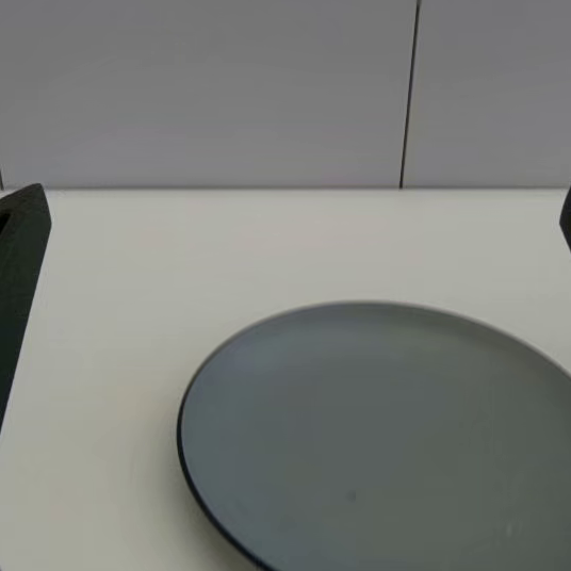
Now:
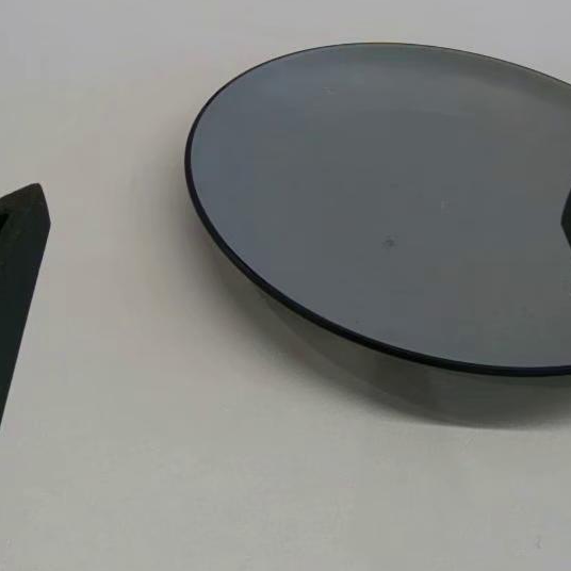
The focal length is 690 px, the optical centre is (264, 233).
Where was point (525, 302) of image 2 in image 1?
[468, 540]
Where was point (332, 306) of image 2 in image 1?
[304, 559]
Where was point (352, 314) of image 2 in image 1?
[321, 566]
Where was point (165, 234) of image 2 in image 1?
[162, 498]
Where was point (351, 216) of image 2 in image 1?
[317, 469]
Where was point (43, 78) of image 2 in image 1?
[53, 351]
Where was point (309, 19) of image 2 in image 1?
[278, 272]
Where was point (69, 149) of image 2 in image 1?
[78, 420]
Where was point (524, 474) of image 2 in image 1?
out of view
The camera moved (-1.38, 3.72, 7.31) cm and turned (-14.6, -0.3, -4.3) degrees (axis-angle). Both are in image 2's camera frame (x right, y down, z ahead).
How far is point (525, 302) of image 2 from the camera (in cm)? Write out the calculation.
Match in image 1: (468, 540)
Lens distortion: small
Corrected for the turn = (468, 540) rotated by (14.6, 0.3, 4.3) degrees = (441, 361)
Disparity in x = 441 − 525 = -84 px
Pixels from centre = 441 − 264 = 177 px
Depth = (focal length × move right − pixels from centre × move ahead) / disparity = (690 × (-1.38) − 177 × 7.31) / (-84) = (-952.2 − 1293.87) / (-84) = -2246.07 / (-84) = 26.7 cm
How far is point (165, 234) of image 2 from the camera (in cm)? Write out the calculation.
Match in image 1: (162, 498)
Lens distortion: small
Corrected for the turn = (162, 498) rotated by (14.6, 0.3, 4.3) degrees = (160, 303)
Disparity in y = 303 − 234 = 69 px
Pixels from centre = 303 − 233 = 70 px
Depth = (focal length × move down − pixels from centre × move ahead) / disparity = (690 × 3.72 − 70 × 7.31) / 69 = (2566.8 − 511.7) / 69 = 2055.1 / 69 = 29.8 cm
